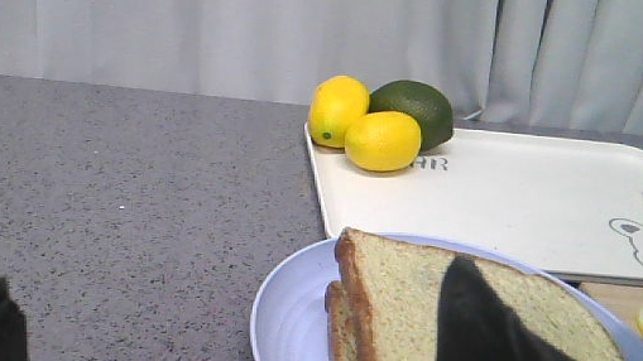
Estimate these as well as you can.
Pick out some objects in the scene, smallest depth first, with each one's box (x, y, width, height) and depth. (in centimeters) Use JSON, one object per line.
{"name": "yellow lemon", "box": [345, 111, 77, 61], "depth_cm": 55.8}
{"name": "yellow lemon", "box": [308, 76, 62, 72], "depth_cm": 59.7}

